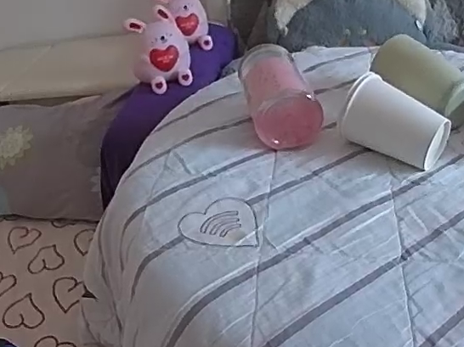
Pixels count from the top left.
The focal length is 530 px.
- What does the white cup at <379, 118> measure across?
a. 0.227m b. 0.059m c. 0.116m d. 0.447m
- b
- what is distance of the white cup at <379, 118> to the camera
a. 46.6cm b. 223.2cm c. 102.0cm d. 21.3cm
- a
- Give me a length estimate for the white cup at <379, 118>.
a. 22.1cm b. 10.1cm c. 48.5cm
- b
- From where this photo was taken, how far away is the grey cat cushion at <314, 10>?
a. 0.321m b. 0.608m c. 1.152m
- c
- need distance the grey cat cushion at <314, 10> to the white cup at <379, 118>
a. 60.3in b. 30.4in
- b
